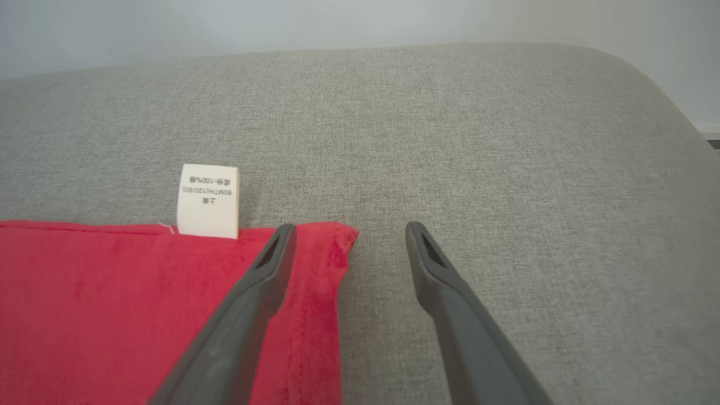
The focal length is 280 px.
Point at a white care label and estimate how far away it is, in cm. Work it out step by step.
Location: (208, 193)
Edge pixels: (206, 236), (211, 165)
Size in the image = √((211 - 206)² + (236 - 165)²) = 71 px
Actual size ≈ 3.2 cm
Depth = focal length × actual size / size in the image = 280 × 3.2 / 71 = 12.6 cm
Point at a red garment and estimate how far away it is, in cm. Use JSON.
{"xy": [113, 290], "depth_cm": 11.9}
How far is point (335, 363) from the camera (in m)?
0.107
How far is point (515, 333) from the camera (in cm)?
11.5
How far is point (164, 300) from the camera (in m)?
0.117
